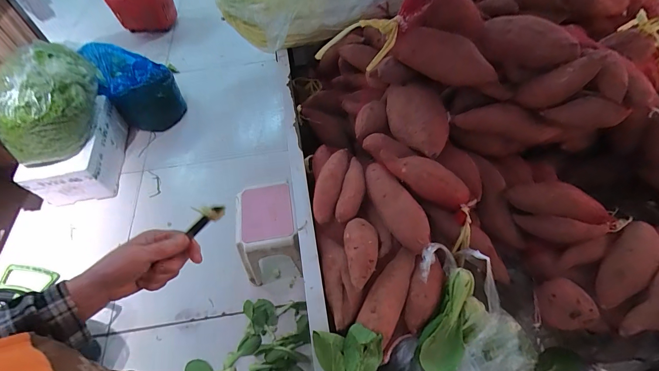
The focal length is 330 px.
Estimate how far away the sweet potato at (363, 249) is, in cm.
54.2
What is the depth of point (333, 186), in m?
0.622
